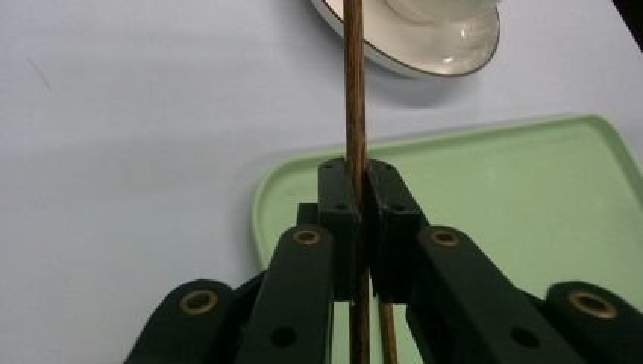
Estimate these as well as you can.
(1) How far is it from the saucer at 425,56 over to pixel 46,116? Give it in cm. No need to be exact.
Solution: ~24 centimeters
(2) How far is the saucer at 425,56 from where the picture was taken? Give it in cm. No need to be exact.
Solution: About 25 centimeters from the camera.
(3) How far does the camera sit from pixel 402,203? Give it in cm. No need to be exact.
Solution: I'd say 8 centimeters.
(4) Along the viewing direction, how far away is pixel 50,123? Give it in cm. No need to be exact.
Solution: Maybe 15 centimeters.
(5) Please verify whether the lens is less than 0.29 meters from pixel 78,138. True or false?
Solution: true
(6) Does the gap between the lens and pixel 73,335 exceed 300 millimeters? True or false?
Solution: false
